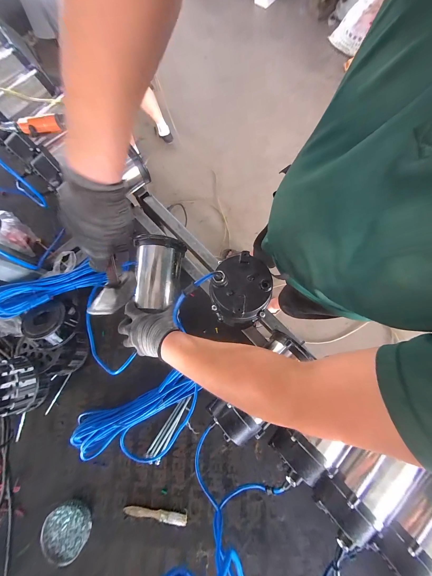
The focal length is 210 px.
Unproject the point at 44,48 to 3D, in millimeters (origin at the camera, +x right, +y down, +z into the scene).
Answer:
(-894, -1247, 1089)

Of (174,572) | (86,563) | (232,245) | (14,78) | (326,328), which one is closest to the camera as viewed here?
(174,572)

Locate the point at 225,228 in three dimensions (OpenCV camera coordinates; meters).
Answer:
(0.070, -0.444, 1.570)

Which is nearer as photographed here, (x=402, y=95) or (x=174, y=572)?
(x=402, y=95)

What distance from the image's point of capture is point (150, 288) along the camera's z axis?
0.529 metres

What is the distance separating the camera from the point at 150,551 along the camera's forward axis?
19.17 inches

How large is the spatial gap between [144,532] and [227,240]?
1.427 metres

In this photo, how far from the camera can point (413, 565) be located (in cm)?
40.7

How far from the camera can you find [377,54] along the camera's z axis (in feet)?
0.584

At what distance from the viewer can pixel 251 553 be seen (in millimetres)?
504

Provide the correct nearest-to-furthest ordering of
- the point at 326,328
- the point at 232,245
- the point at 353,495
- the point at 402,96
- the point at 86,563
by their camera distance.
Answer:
the point at 402,96 → the point at 353,495 → the point at 86,563 → the point at 326,328 → the point at 232,245

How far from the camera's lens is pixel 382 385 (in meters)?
0.192

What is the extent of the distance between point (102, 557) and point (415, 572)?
2.142 ft

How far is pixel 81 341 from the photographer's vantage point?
0.579 metres

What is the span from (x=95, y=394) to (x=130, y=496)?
0.260 meters

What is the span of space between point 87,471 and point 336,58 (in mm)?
3122

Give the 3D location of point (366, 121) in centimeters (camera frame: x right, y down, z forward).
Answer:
(14.3, -15.8, 19.9)

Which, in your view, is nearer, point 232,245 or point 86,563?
point 86,563

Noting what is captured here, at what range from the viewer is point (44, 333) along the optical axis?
52.2 centimetres

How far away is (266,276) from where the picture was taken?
0.378 metres

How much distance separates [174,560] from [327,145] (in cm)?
87.2

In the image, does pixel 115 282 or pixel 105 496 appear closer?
pixel 115 282

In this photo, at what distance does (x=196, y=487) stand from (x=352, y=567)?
40.8cm
